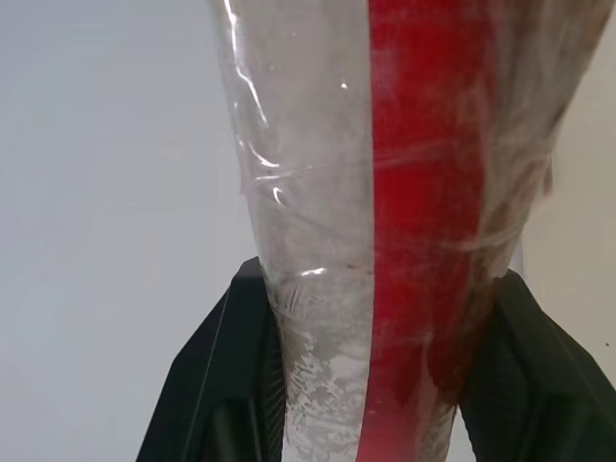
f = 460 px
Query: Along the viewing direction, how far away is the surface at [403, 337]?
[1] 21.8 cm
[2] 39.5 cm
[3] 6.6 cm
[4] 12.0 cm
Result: 3
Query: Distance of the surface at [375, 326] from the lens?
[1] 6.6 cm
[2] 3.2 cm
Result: 1
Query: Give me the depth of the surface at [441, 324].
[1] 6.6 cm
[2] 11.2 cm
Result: 1
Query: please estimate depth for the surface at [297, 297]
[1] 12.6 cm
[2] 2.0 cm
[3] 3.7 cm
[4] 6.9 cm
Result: 4
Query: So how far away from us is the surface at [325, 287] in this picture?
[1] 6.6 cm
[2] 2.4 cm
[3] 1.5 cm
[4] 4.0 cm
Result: 1
